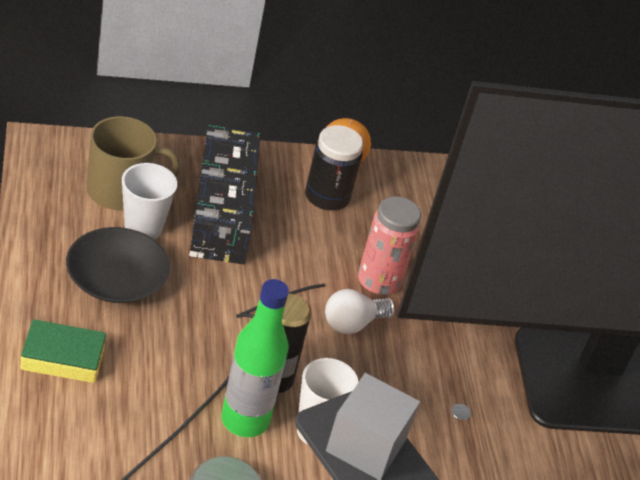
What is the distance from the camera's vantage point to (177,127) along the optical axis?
3.32 m

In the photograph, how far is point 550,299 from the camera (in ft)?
5.65

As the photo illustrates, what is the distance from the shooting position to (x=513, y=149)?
1544 mm

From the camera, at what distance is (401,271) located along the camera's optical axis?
73.49 inches

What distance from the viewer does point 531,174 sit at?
1572 millimetres

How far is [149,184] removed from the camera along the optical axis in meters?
1.89

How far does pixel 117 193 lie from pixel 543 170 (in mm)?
620

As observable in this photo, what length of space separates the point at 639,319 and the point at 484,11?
7.461 ft

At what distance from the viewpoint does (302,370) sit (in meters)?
1.77

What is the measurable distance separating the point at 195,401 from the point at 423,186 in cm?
54.9

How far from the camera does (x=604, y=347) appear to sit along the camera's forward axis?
5.937 feet

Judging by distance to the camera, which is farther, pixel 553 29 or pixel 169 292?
pixel 553 29

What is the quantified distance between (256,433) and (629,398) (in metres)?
0.50

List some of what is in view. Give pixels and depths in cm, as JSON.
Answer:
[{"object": "bottle", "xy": [257, 365], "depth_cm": 159.0}, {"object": "box", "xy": [226, 195], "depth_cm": 188.2}]

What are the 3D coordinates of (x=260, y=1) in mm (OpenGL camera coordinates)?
(-140, 562, -3292)

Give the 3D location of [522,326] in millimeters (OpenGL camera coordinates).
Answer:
(255, -109, -1756)

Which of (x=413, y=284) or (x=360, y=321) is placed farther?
(x=360, y=321)

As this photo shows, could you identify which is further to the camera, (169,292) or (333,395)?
(169,292)
